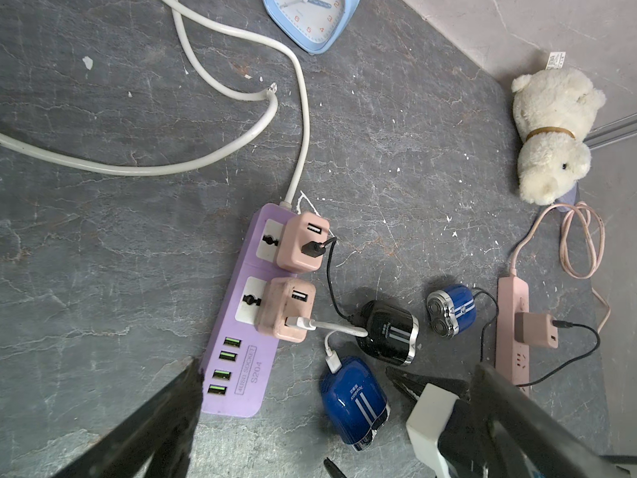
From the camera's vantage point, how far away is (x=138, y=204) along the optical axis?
0.756ft

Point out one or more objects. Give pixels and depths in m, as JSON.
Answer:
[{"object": "purple power strip", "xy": [242, 364], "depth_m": 0.218}, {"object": "pink adapter", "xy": [282, 308], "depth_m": 0.192}]

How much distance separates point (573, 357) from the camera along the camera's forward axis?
513 millimetres

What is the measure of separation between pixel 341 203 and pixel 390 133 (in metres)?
0.136

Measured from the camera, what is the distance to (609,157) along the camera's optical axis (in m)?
0.658

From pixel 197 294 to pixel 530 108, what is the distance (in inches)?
25.44

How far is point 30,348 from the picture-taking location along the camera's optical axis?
0.634 ft

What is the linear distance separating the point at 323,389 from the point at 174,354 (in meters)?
0.134

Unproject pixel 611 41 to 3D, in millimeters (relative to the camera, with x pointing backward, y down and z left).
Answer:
(-471, -351, -560)

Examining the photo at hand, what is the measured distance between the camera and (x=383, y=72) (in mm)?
387

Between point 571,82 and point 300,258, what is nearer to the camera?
point 300,258

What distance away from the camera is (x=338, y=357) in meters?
0.288

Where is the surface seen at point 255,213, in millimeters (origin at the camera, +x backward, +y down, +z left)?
(-262, -23, 59)

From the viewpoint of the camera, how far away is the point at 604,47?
0.481m

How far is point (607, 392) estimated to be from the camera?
1.937 feet

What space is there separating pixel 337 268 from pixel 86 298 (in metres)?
0.211

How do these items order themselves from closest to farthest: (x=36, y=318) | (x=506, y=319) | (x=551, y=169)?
(x=36, y=318)
(x=506, y=319)
(x=551, y=169)

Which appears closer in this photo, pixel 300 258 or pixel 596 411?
pixel 300 258
